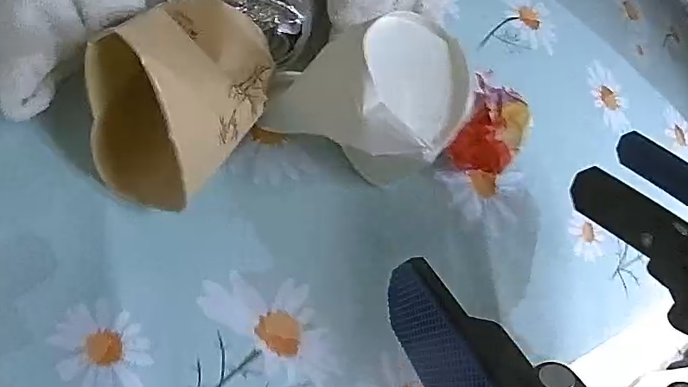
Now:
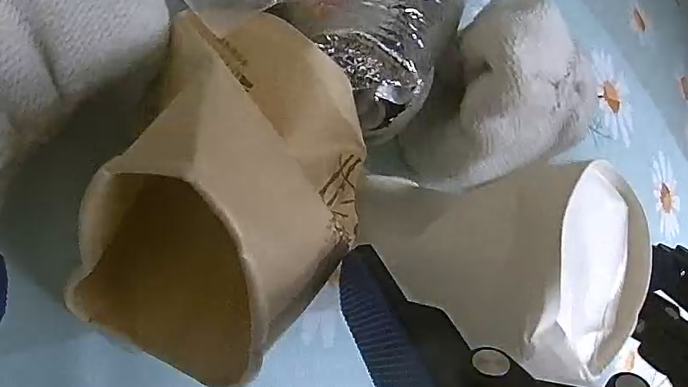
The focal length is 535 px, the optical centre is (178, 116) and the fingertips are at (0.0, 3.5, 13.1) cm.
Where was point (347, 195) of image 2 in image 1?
[257, 85]
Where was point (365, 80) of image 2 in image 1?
[268, 23]
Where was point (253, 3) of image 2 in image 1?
out of view
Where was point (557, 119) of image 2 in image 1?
[400, 7]
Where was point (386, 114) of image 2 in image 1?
[290, 43]
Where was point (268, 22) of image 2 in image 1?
out of view
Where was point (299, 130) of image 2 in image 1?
[226, 55]
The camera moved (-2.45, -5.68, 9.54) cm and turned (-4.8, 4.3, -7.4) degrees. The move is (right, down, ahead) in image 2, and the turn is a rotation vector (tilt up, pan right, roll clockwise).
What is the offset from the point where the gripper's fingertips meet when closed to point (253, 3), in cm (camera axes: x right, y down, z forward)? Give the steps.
Match in image 1: out of view, so can't triangulate
Estimated depth ≈ 12.9 cm
Right of the camera = (x - centre x) × depth / focal length = (253 - 178) × 12.9 / 535 = 1.8 cm
Down from the camera = (y - centre y) × depth / focal length = (3 - 116) × 12.9 / 535 = -2.7 cm
From the fingertips = (right, down, depth) - fingertips = (1.8, -2.7, 12.9) - (0.0, 3.5, 13.1) = (1.8, -6.2, -0.2) cm
Is that point where the fingertips would close? no
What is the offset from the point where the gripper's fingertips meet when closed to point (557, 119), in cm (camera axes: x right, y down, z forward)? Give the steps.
Match in image 1: (400, 7)
Lens distortion: too large to triangulate
Estimated depth ≈ 13.6 cm
Right of the camera ≈ 11.8 cm
Down from the camera ≈ 0.1 cm
From the fingertips = (right, down, depth) - fingertips = (11.8, 0.1, 13.6) - (0.0, 3.5, 13.1) = (11.8, -3.4, 0.5) cm
Is that point where the fingertips would close? no
